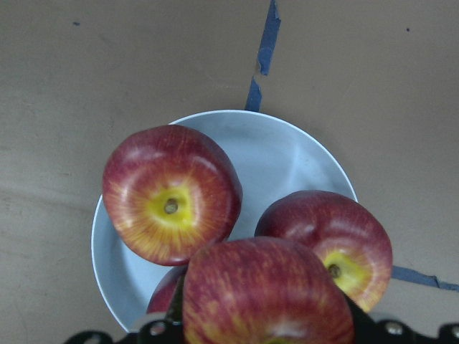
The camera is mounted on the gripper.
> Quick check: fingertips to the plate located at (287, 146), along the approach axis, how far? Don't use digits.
three inches
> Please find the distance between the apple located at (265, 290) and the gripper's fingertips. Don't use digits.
two inches
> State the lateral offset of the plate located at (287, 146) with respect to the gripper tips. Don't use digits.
one inch right
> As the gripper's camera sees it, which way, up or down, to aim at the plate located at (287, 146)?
up
